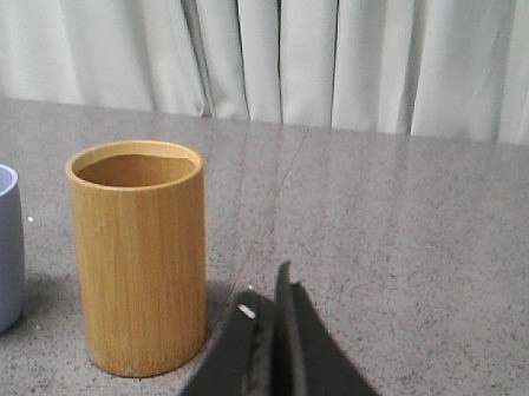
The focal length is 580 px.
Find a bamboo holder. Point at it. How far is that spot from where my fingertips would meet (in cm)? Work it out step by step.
Where the fingertips would meet: pixel (275, 334), depth ~ 11.7 cm
Bamboo holder: pixel (137, 191), depth ~ 32.0 cm
Forward = object depth - fingertip depth = 32.0 - 11.7 = 20.3 cm
Right of the fingertips ~ -7.1 cm
Down from the fingertips ~ -2.3 cm
Straight-line distance = sqrt(forward**2 + right**2 + down**2) = sqrt(20.3**2 + (-7.1)**2 + (-2.3)**2) = 21.6 cm
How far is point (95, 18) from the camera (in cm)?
83.4
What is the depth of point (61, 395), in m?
0.354
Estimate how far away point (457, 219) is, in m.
0.572
